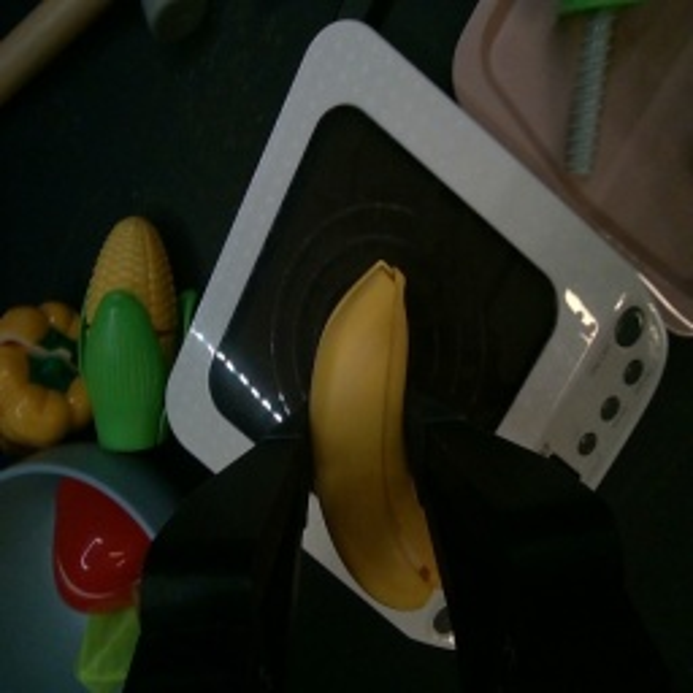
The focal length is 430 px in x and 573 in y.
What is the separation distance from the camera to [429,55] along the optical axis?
171mm

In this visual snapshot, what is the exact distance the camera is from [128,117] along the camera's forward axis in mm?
191

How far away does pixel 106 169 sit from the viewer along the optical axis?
19.6 cm

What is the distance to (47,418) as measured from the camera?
0.588 ft

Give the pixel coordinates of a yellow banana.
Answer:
[369,434]

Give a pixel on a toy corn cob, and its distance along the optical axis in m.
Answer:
[123,320], 0.172 m

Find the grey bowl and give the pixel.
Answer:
(28, 575)

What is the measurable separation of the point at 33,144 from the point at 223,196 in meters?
0.096

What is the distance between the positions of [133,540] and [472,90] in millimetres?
193

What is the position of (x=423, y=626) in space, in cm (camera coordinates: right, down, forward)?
(3.4, 9.3, 18.8)

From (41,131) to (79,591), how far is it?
6.20 inches

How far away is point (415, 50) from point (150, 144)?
0.398 ft

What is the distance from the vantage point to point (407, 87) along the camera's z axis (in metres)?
0.153

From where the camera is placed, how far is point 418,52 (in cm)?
17.1

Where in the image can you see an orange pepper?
(33, 366)

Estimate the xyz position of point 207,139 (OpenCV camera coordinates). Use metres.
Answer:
(-0.063, -0.070, 0.188)

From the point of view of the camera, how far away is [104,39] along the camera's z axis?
187 millimetres

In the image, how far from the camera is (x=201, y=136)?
0.188m
